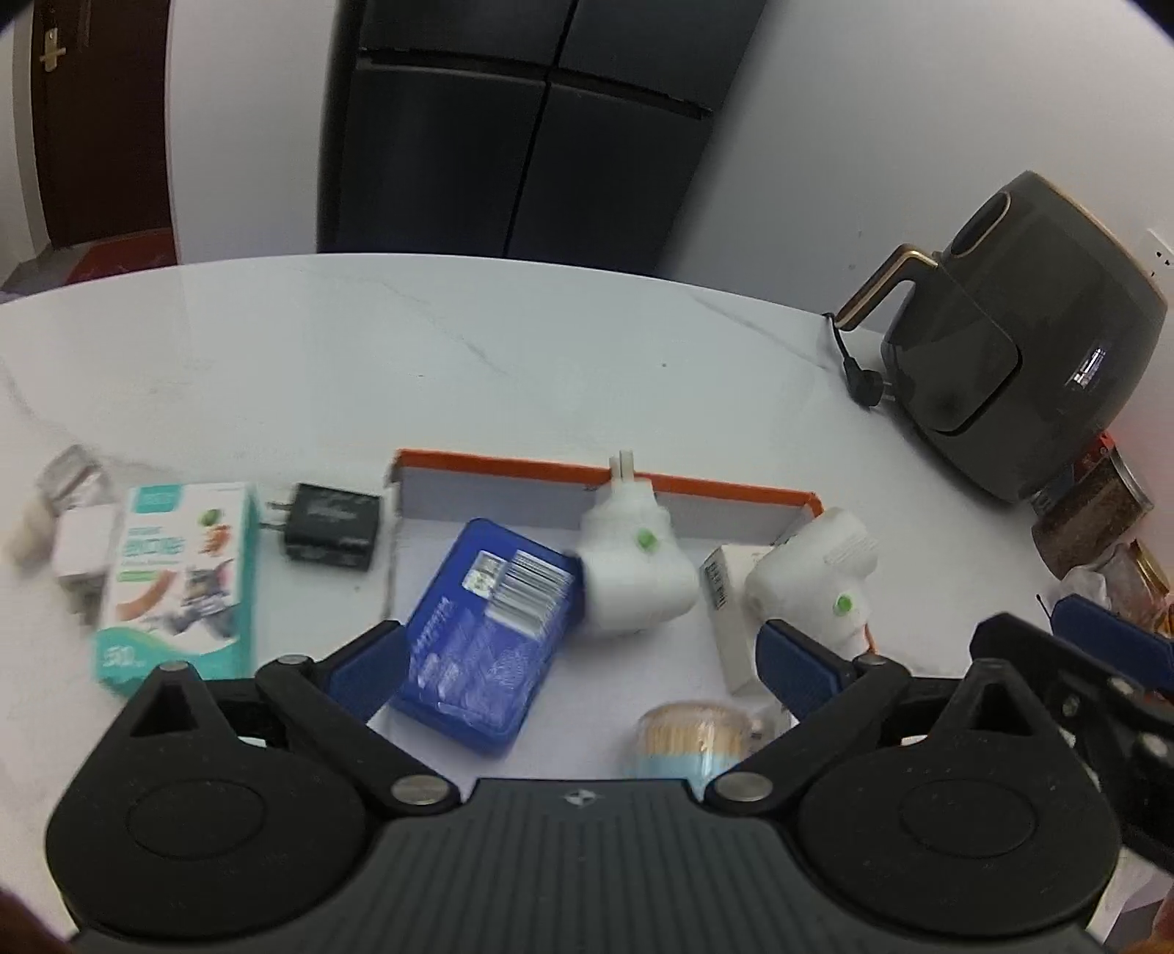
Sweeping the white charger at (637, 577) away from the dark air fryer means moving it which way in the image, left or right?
left

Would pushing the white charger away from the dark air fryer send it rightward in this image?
no

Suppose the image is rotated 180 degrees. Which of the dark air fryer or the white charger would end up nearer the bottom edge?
the dark air fryer

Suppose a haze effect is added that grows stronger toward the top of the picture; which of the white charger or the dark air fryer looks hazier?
the dark air fryer

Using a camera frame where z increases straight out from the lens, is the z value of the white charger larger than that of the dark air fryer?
no

